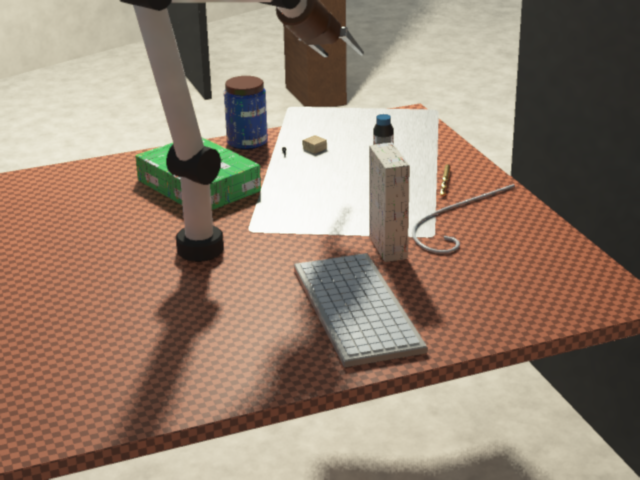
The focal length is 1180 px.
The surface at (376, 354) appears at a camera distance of 174 cm.
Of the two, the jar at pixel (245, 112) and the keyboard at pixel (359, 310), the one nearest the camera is the keyboard.
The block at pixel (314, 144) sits 240 cm from the camera.
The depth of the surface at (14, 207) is 222 cm.
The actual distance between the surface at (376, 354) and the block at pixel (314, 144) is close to 75 cm.
